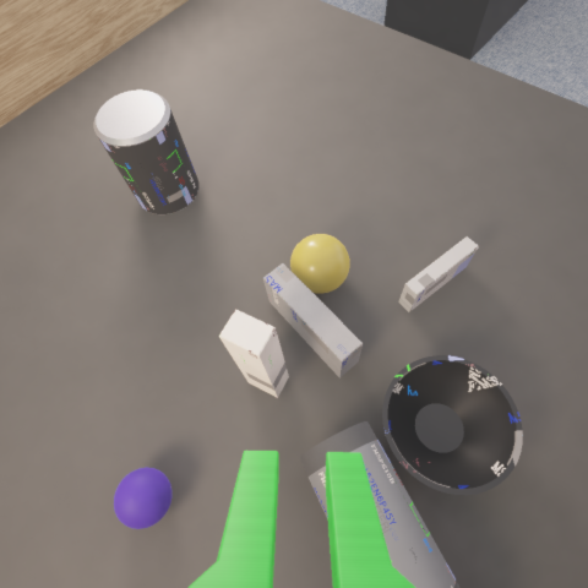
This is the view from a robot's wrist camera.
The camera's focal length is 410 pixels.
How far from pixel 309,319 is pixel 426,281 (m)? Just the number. 0.112
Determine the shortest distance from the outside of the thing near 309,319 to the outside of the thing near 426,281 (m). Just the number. 0.070
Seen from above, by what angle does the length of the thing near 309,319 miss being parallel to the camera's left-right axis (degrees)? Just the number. 50
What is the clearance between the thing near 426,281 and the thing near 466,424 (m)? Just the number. 0.056
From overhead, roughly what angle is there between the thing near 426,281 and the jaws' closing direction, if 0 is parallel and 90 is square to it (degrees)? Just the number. 38
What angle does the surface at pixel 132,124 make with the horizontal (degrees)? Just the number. 0
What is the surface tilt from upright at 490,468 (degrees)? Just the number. 34
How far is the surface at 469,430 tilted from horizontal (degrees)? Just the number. 46
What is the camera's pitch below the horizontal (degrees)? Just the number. 63
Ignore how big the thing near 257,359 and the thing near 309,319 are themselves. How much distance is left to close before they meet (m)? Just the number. 0.034
